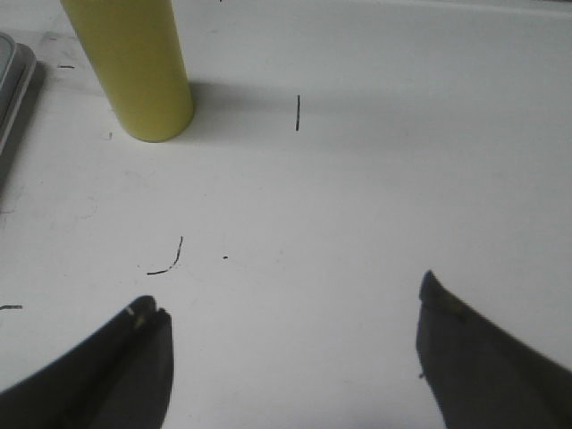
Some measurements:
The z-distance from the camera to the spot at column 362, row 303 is 31.6 centimetres.
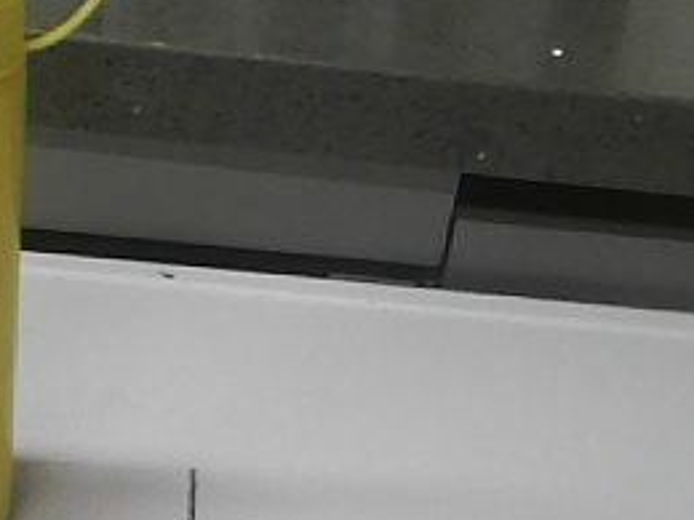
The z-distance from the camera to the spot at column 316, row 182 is 55.4 centimetres.
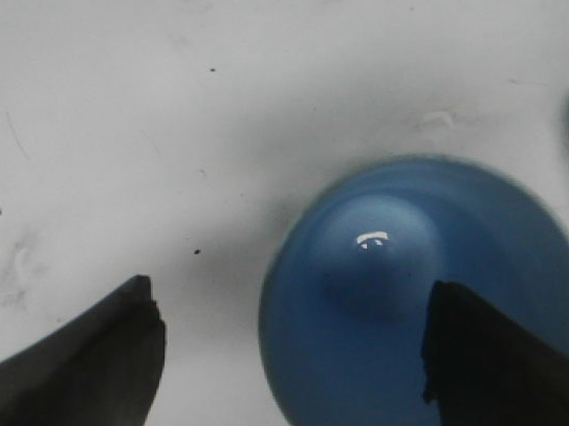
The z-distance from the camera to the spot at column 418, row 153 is 19.7 centimetres.
